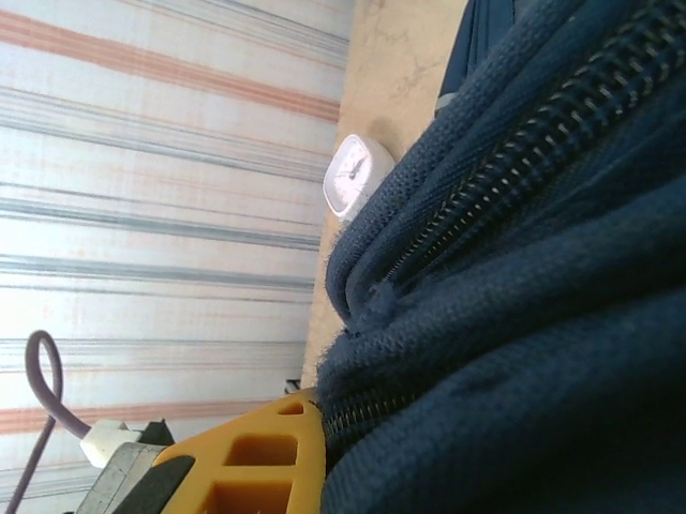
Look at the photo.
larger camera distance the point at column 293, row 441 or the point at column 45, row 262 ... the point at column 45, row 262
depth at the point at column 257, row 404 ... 73.8 cm
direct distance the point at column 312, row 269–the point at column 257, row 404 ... 25.6 cm
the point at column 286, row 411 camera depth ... 7.8 cm
